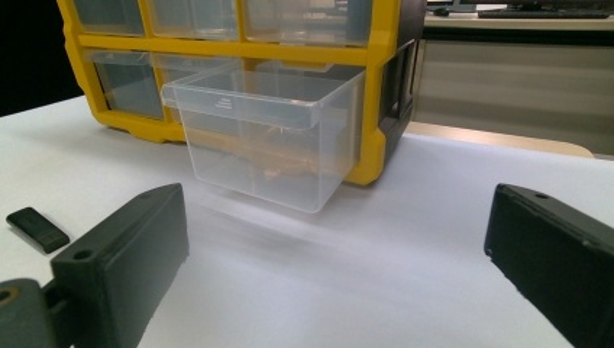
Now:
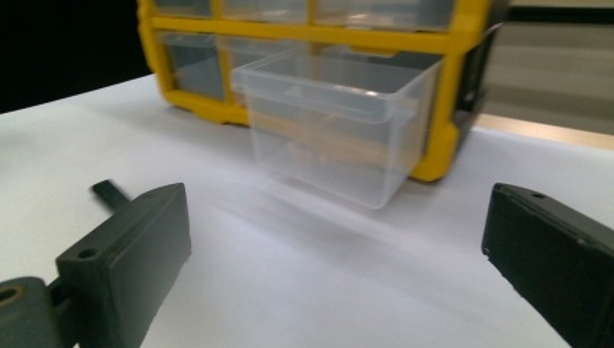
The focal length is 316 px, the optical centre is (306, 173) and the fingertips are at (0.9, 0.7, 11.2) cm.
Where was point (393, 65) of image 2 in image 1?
[324, 78]
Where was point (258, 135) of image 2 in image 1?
[195, 150]
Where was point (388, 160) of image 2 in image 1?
[319, 165]
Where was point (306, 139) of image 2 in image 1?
[247, 153]
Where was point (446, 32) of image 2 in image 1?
[366, 46]
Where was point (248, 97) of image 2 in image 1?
[180, 112]
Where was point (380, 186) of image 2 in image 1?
[315, 191]
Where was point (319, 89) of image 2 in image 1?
[248, 100]
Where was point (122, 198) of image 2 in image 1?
[46, 225]
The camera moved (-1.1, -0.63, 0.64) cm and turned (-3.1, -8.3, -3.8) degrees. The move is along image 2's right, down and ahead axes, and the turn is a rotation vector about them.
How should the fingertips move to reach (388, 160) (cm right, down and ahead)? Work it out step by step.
Match in image 1: (319, 165)
Lens distortion: small
Without the rotation = (319, 165) rotated by (3.1, 8.3, 3.8) degrees = (367, 150)
Shift in x = 367 - 388 = -21 px
Pixels from centre = 367 - 306 = 61 px
Depth = (focal length * move right - pixels from centre * move ahead) / shift = (316 * (-1.1) - 61 * 0.64) / (-21) = (-347.6 - 39.04) / (-21) = -386.64 / (-21) = 18.4 cm
Right of the camera = (x - centre x) * depth / focal length = (388 - 306) * 18.4 / 316 = 4.8 cm
Down from the camera = (y - centre y) * depth / focal length = (160 - 173) * 18.4 / 316 = -0.8 cm
From the fingertips = (right, down, depth) - fingertips = (4.8, -0.8, 18.4) - (0.9, 0.7, 11.2) = (3.9, -1.5, 7.2) cm
Would closing now pinch that exact spot? no
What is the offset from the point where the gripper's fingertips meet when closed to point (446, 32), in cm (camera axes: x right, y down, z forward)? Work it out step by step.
Match in image 1: (366, 46)
Lens distortion: small, but the shift is too small to rely on once the turn is undone
Estimated depth ≈ 21.4 cm
Right of the camera = (x - centre x) * depth / focal length = (446 - 306) * 21.4 / 316 = 9.5 cm
Down from the camera = (y - centre y) * depth / focal length = (32 - 173) * 21.4 / 316 = -9.5 cm
From the fingertips = (right, down, depth) - fingertips = (9.5, -9.5, 21.4) - (0.9, 0.7, 11.2) = (8.6, -10.2, 10.2) cm
Would closing now pinch that exact spot? no
